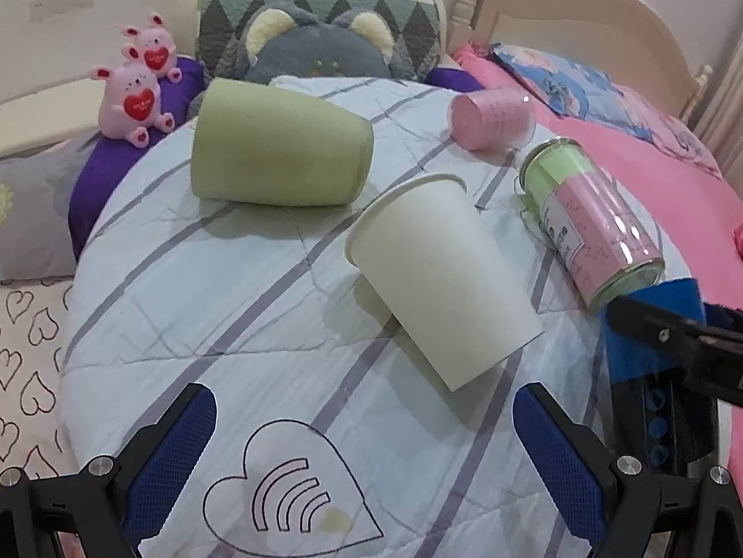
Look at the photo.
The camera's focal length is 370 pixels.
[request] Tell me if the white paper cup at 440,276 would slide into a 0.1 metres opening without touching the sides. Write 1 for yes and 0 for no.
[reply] 1
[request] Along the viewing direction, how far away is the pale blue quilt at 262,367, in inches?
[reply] The distance from the camera to the pale blue quilt at 262,367 is 6.6 inches.
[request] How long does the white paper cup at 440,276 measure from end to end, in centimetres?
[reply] The overall length of the white paper cup at 440,276 works out to 8.9 centimetres.
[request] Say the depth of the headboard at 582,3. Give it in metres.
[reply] Along the camera's viewing axis, the headboard at 582,3 is 0.946 metres out.
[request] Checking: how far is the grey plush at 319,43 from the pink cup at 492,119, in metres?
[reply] The real-world distance between the grey plush at 319,43 and the pink cup at 492,119 is approximately 0.619 metres.
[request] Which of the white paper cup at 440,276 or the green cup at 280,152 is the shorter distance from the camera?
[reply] Weighing the white paper cup at 440,276 against the green cup at 280,152 for camera distance, the nearer is the white paper cup.
